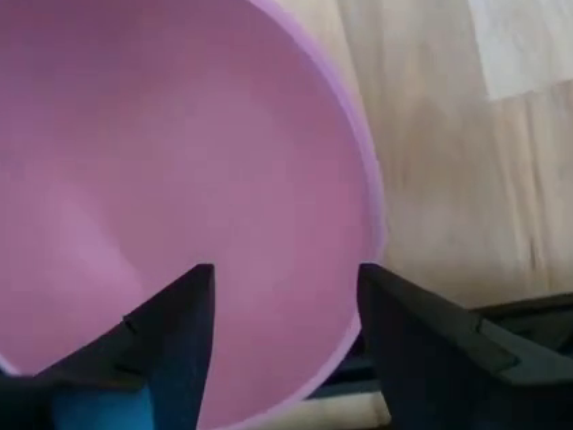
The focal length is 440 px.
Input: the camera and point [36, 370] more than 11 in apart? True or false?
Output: false
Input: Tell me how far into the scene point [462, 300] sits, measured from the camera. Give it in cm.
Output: 20.1
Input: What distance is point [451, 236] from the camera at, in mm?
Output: 193
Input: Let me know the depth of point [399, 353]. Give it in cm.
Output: 8.6
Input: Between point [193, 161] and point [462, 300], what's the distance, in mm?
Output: 132
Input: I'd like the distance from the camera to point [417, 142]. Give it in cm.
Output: 18.3
